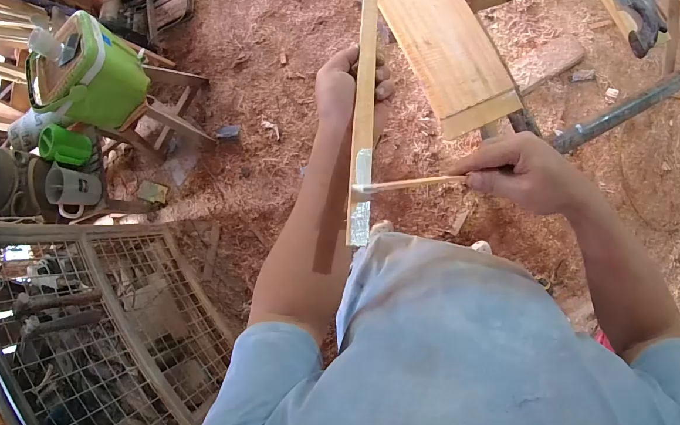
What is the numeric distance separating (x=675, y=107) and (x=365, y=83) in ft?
6.263

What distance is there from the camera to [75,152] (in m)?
1.097

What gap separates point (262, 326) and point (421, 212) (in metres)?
1.116

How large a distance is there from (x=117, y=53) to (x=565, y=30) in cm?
176.1

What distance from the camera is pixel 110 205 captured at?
1189 millimetres

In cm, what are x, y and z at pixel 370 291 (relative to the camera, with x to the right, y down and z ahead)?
(4.4, 11.5, 52.0)

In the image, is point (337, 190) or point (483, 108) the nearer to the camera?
point (337, 190)

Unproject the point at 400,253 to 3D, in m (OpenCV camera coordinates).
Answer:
(0.092, 0.065, 0.555)

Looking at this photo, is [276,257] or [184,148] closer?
[276,257]

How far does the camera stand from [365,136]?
376mm

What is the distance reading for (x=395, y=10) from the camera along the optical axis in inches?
22.56

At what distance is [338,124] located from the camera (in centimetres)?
38.5

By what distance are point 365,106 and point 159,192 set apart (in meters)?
1.442

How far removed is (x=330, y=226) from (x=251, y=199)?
1.147m

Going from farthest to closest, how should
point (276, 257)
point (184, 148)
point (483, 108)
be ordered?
point (184, 148) > point (483, 108) > point (276, 257)

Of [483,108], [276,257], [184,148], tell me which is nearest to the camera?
[276,257]

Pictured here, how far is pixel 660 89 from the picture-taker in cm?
55.4

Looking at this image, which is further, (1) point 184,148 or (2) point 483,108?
(1) point 184,148

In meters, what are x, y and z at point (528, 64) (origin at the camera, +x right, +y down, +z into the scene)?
(0.774, -0.600, 1.254)

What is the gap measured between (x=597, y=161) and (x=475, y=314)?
1388 mm

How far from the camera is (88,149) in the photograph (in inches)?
44.08

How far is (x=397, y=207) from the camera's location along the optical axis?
1396 millimetres

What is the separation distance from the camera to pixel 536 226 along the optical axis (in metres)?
1.310
